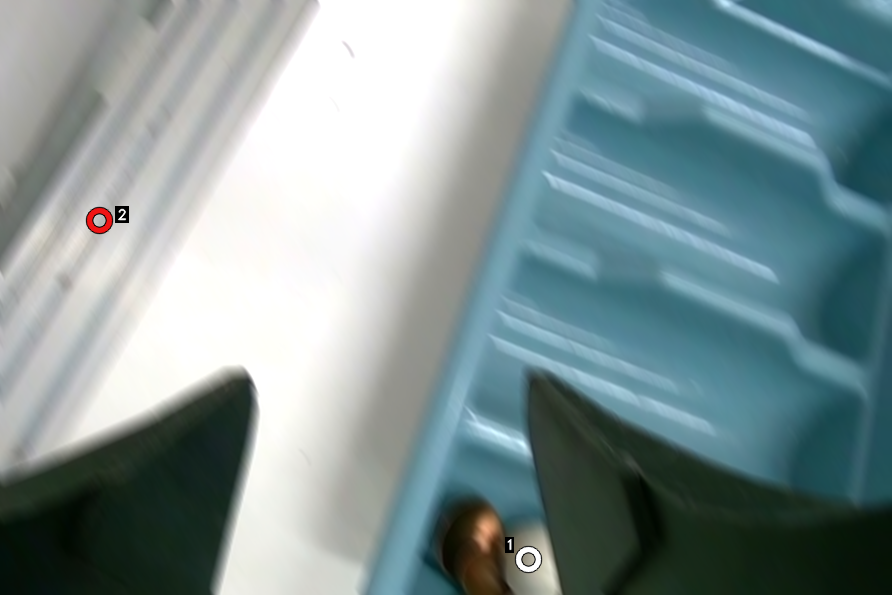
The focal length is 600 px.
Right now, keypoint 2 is 33.8 centimeters from the gripper tips.
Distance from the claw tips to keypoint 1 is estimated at 24.3 centimeters.
